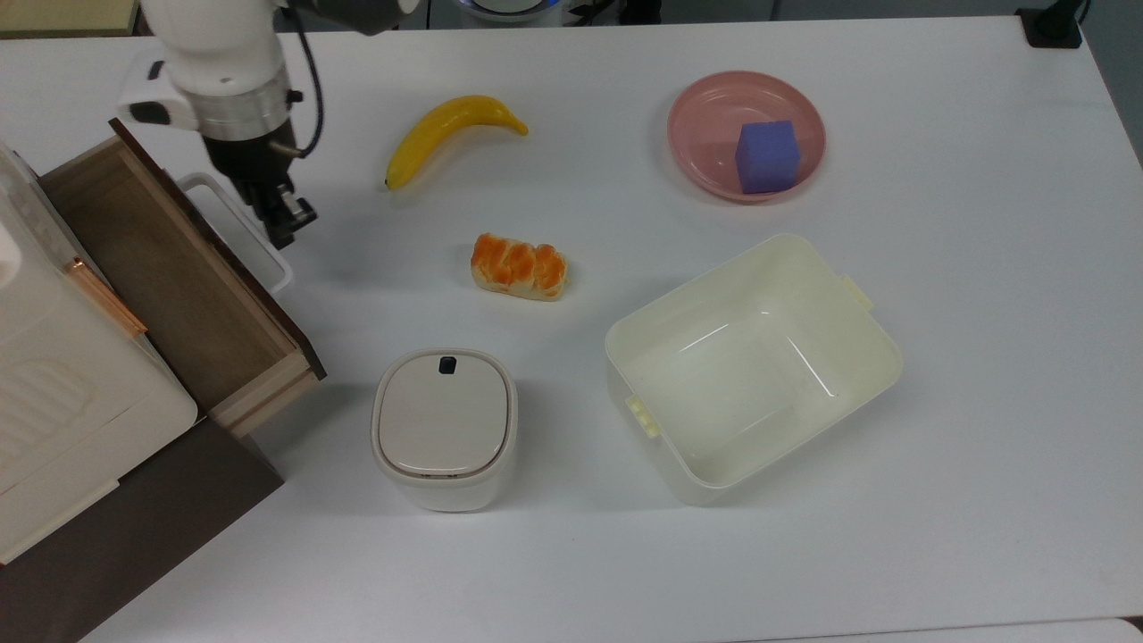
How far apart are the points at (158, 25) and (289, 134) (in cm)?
14.6
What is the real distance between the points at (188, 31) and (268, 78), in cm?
7.4
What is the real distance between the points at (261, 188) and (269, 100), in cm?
11.6
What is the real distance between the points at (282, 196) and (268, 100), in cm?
11.1
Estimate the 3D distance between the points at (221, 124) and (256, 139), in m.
0.038
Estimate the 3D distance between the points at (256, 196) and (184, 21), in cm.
20.1
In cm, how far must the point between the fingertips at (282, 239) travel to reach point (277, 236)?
2.1
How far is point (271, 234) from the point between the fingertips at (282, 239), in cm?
2.4
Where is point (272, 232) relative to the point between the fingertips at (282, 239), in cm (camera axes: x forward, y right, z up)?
-2.9, 0.1, 0.4
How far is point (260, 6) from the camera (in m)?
0.565
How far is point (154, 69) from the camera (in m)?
0.623
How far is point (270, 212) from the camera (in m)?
0.749
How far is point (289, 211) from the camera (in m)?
0.718
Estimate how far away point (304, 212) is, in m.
0.720
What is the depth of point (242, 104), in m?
0.607
